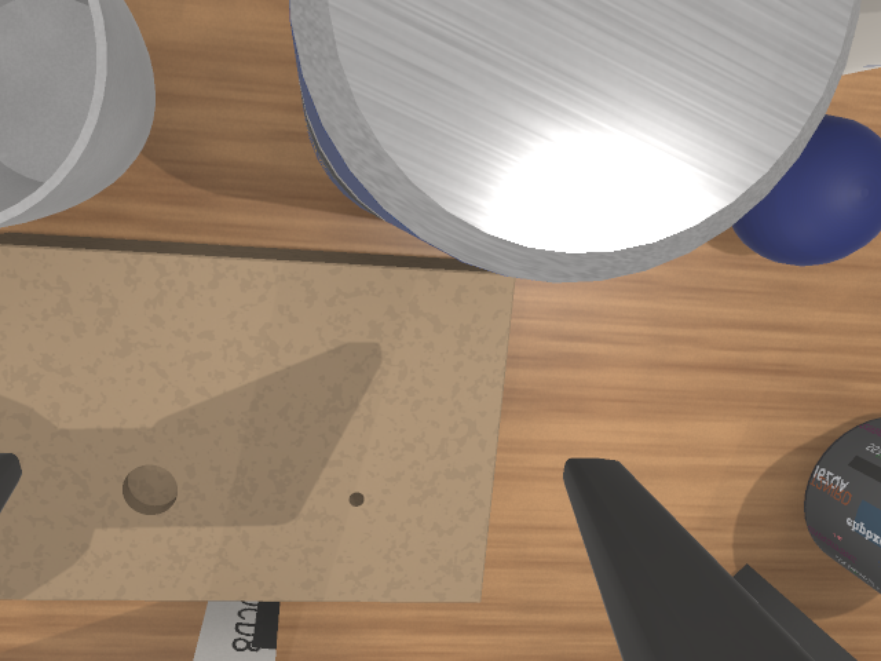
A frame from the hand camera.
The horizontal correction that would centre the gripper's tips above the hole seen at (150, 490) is 53 millimeters.
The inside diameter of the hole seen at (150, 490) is 14 millimeters.
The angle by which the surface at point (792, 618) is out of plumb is 0 degrees.
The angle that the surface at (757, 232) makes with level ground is 77 degrees.
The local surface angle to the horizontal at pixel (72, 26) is 0 degrees.
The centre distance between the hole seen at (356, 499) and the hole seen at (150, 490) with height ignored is 53 millimeters.
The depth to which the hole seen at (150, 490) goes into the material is 5 millimeters.
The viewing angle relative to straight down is 16 degrees.
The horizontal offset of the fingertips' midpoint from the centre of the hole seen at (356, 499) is 42 millimeters.
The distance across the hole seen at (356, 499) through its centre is 4 millimeters.
